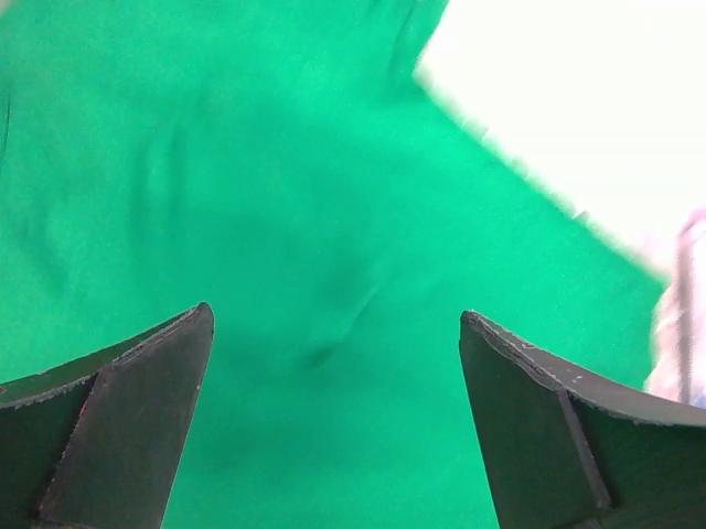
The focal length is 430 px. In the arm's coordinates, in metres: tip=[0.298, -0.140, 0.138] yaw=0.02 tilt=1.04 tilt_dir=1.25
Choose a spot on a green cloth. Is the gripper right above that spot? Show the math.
Green cloth: at (244, 157)
Going straight down, the gripper lands at: (239, 309)
Offset right in the image ~ 0.000 m
Offset up in the image ~ 0.092 m
Image right, in the arm's axes = (cos(yaw), sin(yaw)) = (cos(0.02), sin(0.02)) = (1.000, 0.020)
Image up, in the arm's axes = (-sin(yaw), cos(yaw)) = (-0.020, 1.000)
Move = offset right * image right + offset up * image up = 0.000 * (1.000, 0.020) + 0.092 * (-0.020, 1.000) = (-0.002, 0.092) m
Target = tip + move = (0.298, -0.140) + (-0.002, 0.092) = (0.296, -0.048) m
Distance to move = sqrt((-0.002)**2 + 0.092**2) = 0.092 m
Lined up (within 0.02 m)? 0.092 >= 0.02, so no
